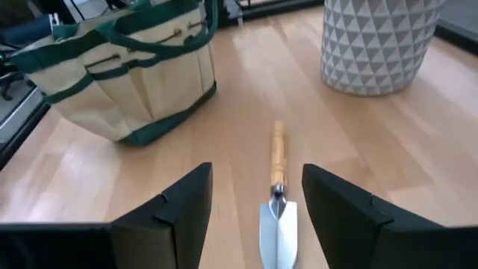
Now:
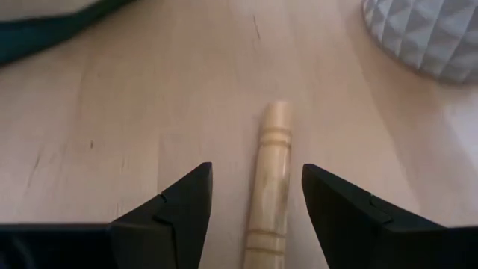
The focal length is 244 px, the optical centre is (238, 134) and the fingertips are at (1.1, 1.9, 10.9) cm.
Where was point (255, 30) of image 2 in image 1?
[266, 99]
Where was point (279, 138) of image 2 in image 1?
[278, 138]
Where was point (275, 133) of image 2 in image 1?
[276, 137]
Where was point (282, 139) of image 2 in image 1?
[279, 138]
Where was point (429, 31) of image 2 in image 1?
[355, 64]
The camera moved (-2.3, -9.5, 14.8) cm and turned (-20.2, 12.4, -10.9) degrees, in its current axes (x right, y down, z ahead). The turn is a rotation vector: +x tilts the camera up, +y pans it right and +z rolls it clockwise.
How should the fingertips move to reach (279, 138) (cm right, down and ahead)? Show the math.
Same point in image 1: (278, 138)
Lens distortion: small
With the camera's turn undone = (278, 138) rotated by (20.2, -12.4, 10.9) degrees = (232, 52)
Parallax in y = 52 − 138 = -86 px
Pixels from centre = 52 − 134 = -82 px
Depth = (focal length × move down − pixels from centre × move ahead) / parallax = (244 × (-9.5) − (-82) × 14.8) / (-86) = (-2318 − (-1213.6)) / (-86) = -1104.4 / (-86) = 12.8 cm
Right of the camera = (x − centre x) × depth / focal length = (279 − 238) × 12.8 / 244 = 2.2 cm
Down from the camera = (y − centre y) × depth / focal length = (138 − 134) × 12.8 / 244 = 0.2 cm
From the fingertips = (right, down, depth) − fingertips = (2.2, 0.2, 12.8) − (1.1, 1.9, 10.9) = (1.1, -1.7, 1.9) cm
Between the fingers? no
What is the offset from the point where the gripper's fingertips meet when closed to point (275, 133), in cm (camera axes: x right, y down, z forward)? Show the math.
Same point in image 1: (276, 137)
Lens distortion: small
With the camera's turn undone = (276, 137) rotated by (20.2, -12.4, 10.9) degrees = (231, 51)
Parallax in y = 51 − 133 = -82 px
Pixels from centre = 51 − 134 = -83 px
Depth = (focal length × move down − pixels from centre × move ahead) / parallax = (244 × (-9.5) − (-83) × 14.8) / (-82) = (-2318 − (-1228.4)) / (-82) = -1089.6 / (-82) = 13.3 cm
Right of the camera = (x − centre x) × depth / focal length = (275 − 238) × 13.3 / 244 = 2.0 cm
Down from the camera = (y − centre y) × depth / focal length = (133 − 134) × 13.3 / 244 = -0.1 cm
From the fingertips = (right, down, depth) − fingertips = (2.0, -0.1, 13.3) − (1.1, 1.9, 10.9) = (0.9, -2.0, 2.4) cm
Between the fingers? no
